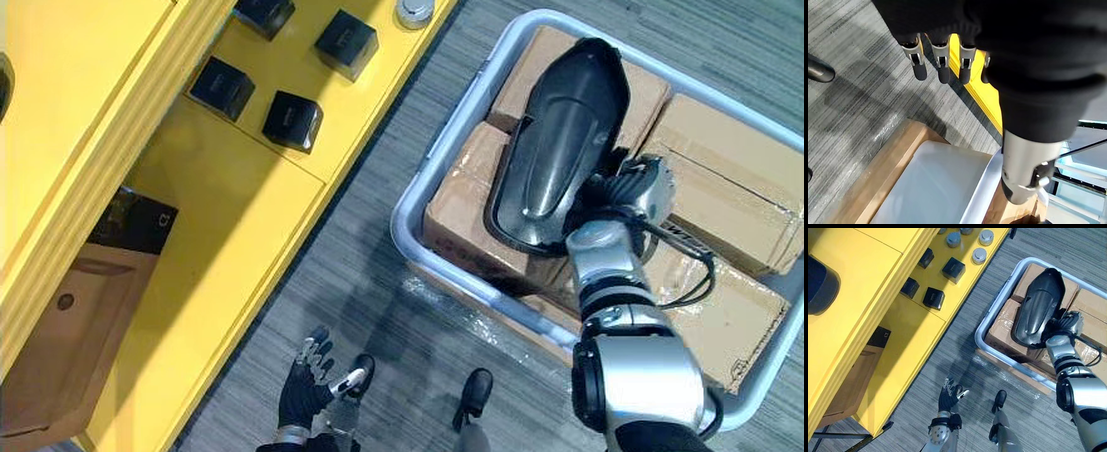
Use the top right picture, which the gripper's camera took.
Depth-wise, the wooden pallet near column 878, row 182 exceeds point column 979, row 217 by 23.9 cm.
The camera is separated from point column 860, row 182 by 48.1 cm.
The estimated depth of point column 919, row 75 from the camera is 14.7 cm.
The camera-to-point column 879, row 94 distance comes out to 51.1 cm.
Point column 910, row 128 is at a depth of 56.7 cm.
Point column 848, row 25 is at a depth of 44.9 cm.
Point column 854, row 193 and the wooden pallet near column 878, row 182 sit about 8.8 cm from each other.
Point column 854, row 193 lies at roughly 47.0 cm from the camera.
